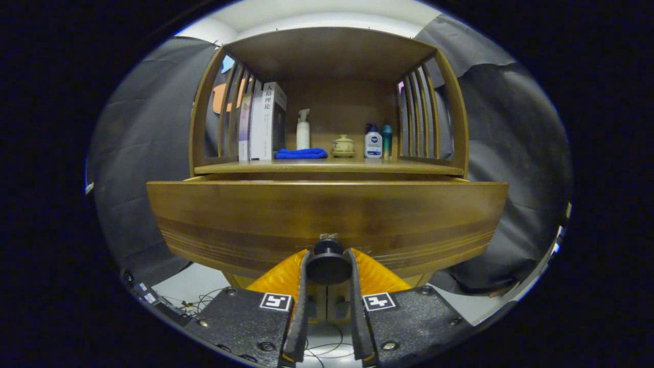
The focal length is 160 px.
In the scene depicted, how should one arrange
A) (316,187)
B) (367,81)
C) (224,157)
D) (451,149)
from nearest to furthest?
(316,187)
(224,157)
(367,81)
(451,149)

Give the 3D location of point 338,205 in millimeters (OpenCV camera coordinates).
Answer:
(5, 17, 133)

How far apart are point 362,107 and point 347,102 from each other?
5.8 centimetres

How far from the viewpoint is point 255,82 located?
0.419 m

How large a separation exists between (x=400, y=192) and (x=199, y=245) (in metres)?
0.234

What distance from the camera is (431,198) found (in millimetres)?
135

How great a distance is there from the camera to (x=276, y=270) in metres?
0.094

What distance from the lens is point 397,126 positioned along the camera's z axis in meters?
0.556

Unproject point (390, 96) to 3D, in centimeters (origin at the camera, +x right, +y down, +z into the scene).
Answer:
(23.2, -41.0, 52.8)

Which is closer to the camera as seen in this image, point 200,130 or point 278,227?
point 278,227

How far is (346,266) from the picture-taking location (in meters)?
0.100

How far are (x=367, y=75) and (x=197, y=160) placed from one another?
2.029ft

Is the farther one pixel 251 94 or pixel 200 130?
pixel 251 94

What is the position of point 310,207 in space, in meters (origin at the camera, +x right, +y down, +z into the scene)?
(-0.017, 0.019, 0.132)

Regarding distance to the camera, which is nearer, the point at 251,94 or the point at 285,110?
the point at 251,94

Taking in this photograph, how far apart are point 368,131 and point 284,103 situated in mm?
326

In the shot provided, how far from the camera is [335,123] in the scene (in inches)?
22.01

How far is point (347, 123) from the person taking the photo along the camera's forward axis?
1.834 ft

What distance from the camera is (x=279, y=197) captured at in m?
0.130

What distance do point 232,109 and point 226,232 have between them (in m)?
0.411

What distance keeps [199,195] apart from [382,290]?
0.597ft

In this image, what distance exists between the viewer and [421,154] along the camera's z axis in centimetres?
41.7

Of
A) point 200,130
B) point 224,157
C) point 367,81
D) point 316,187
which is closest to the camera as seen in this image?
point 316,187
